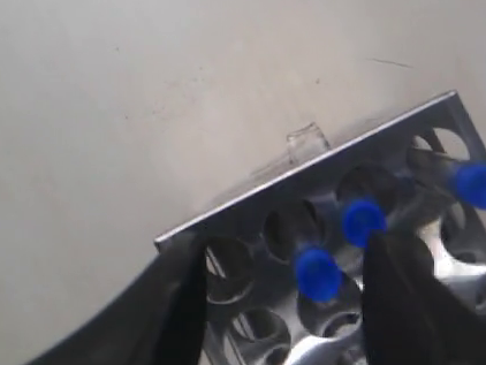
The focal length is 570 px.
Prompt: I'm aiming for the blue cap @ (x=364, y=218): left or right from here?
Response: right

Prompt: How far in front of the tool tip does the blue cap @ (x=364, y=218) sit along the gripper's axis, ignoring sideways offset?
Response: ~33 mm

